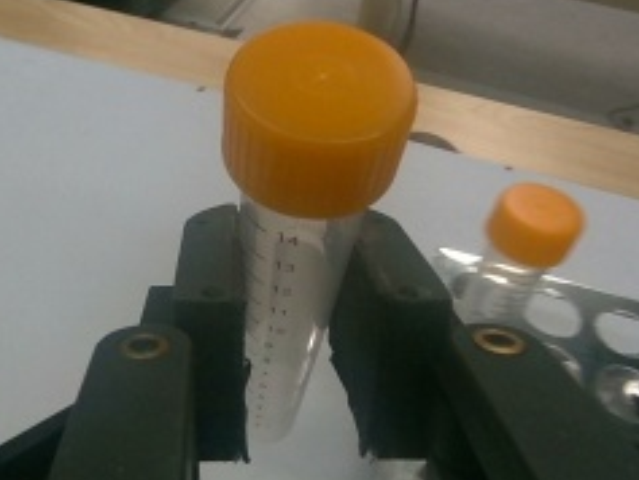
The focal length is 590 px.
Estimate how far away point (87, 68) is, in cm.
40.0
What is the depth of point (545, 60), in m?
1.754
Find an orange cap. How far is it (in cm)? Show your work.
Location: (537, 214)
Opposite edges: (497, 206), (572, 243)
Size in the image = √((572 − 497)² + (243 − 206)²) = 84 px
Actual size ≈ 1.9 cm
Depth = focal length × actual size ÷ size in the image = 590 × 1.9 ÷ 84 = 13.3 cm
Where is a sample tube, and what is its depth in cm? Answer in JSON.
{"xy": [319, 79], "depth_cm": 5.4}
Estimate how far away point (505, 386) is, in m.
0.065
